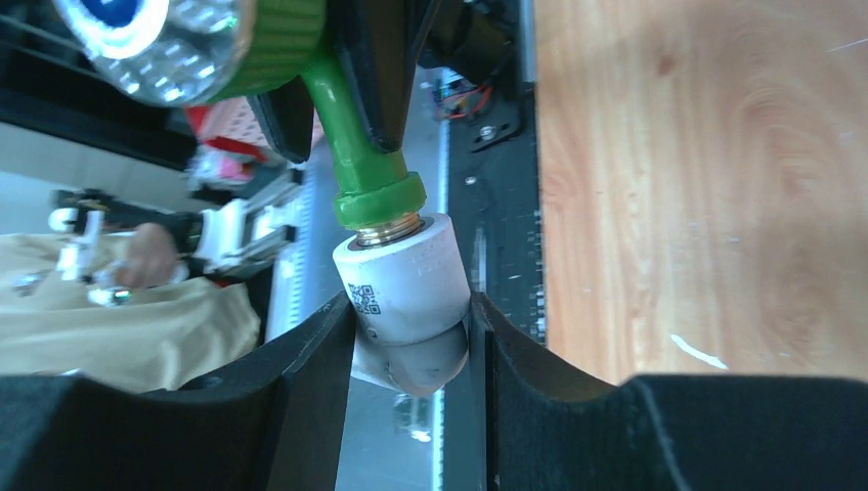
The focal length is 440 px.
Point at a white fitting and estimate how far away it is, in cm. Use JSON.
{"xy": [405, 278], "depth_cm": 11.7}
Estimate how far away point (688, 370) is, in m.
0.272
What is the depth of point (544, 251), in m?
0.374
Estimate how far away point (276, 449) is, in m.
0.066
